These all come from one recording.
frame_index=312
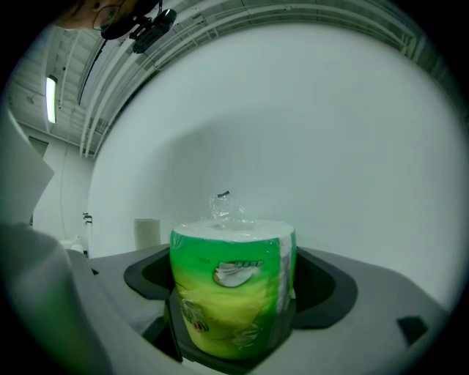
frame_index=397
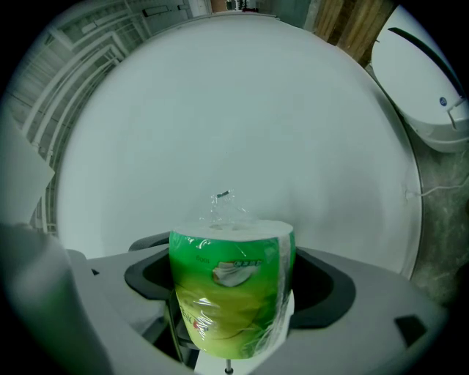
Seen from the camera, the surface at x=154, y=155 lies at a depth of 18 centimeters.
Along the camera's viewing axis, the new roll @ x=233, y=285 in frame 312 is 6 centimeters out.
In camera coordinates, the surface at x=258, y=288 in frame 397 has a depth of 5 centimeters.
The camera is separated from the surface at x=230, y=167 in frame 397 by 16 centimeters.
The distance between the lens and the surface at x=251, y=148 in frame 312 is 14 centimeters.
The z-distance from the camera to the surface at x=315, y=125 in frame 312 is 12 centimeters.
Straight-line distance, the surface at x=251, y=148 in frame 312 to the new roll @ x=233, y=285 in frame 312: 15 centimeters.
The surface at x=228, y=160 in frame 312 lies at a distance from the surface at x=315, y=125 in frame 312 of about 13 centimeters.
